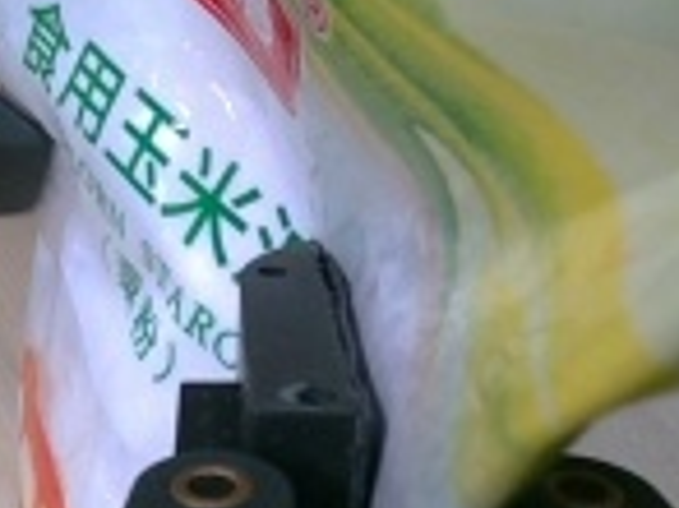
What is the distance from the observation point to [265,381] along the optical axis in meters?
0.076

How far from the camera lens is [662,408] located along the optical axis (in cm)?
20.3

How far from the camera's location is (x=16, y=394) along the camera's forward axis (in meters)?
0.234

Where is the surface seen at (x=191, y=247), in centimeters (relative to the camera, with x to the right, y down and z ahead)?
(-1.7, -0.1, 11.0)

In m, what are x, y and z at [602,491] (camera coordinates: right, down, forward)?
(0.018, 0.017, 0.072)

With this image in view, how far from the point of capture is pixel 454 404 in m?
0.072

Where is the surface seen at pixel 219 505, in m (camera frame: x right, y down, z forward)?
(-0.008, 0.017, 0.067)

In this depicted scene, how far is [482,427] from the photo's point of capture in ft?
0.228

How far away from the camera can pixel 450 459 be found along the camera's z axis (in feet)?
0.235

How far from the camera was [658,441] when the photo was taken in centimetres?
20.0

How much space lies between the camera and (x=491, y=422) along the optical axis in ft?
0.226

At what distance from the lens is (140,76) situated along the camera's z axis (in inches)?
4.67
